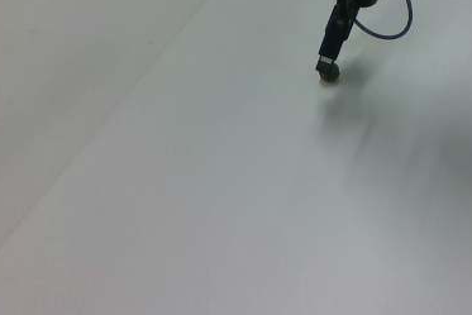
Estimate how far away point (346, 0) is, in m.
1.046
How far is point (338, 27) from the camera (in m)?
1.037
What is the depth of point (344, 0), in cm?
104.7
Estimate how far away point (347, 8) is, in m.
1.052
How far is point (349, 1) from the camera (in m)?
1.045
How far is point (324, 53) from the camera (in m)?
1.062
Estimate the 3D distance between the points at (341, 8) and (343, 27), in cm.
3.2
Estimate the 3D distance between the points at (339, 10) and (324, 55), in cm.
6.4
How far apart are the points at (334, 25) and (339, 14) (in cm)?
3.0
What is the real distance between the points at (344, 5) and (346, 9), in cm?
0.6
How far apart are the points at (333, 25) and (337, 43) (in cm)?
2.7
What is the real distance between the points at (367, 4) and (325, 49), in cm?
8.5
